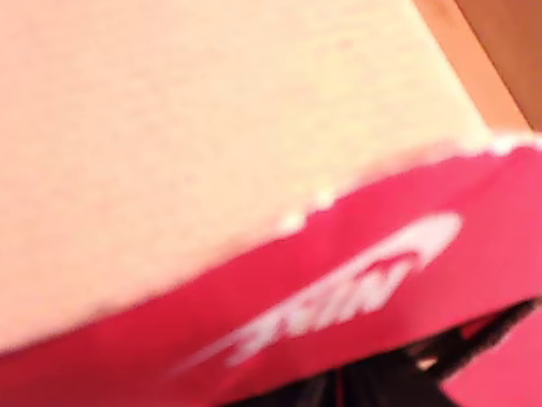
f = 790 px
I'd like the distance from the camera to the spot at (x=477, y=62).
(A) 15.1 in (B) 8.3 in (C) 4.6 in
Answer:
A
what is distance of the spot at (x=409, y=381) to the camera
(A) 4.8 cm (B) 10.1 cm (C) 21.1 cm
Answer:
B
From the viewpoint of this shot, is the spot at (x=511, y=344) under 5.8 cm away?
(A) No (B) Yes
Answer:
A
